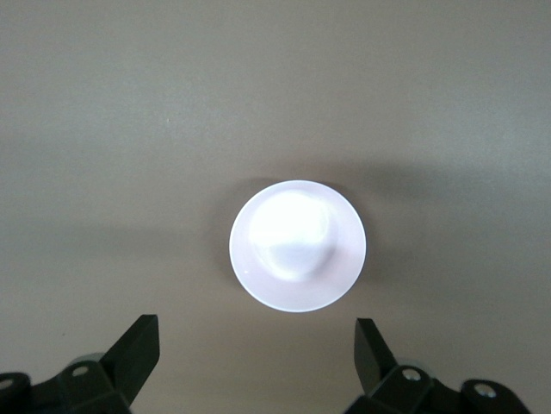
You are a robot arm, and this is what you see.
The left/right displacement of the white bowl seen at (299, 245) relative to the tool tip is 3 cm to the right.
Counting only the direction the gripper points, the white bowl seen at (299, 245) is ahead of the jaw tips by 17 cm.
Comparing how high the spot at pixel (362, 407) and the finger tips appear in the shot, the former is lower.
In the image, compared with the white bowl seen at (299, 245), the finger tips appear lower.
